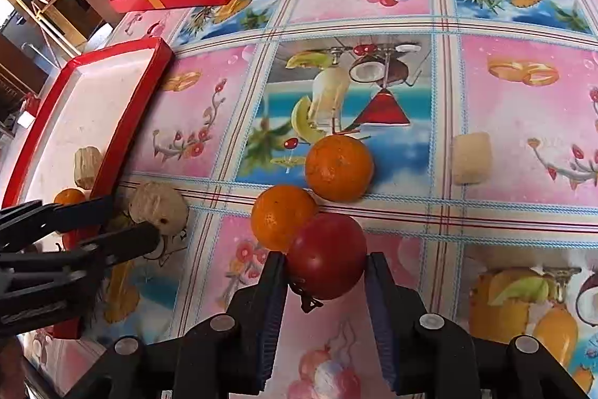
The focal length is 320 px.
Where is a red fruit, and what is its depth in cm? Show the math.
Location: (327, 255)
Opposite edges: (308, 218), (343, 295)
Size in pixels = sqrt((343 - 308)^2 + (295 - 218)^2) = 85 px
Real size ≈ 3.1 cm
Distance = focal length * real size / size in pixels = 320 * 3.1 / 85 = 11.7 cm
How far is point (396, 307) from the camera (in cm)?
8.6
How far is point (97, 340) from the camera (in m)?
0.189
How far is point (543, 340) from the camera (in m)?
0.121
